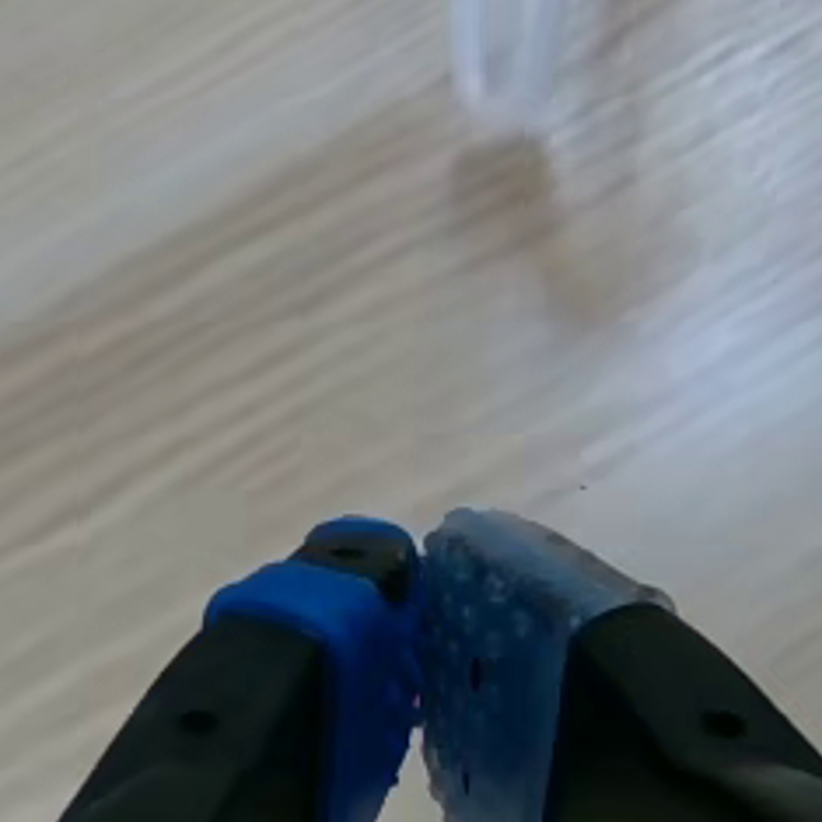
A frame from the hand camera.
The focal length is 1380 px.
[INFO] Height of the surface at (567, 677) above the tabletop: 0.103 meters
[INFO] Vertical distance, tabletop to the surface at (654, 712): 0.112 meters
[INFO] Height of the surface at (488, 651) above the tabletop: 0.093 meters
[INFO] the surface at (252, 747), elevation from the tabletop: 0.119 meters
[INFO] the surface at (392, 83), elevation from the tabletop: 0.000 meters
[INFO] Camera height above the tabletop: 0.210 meters
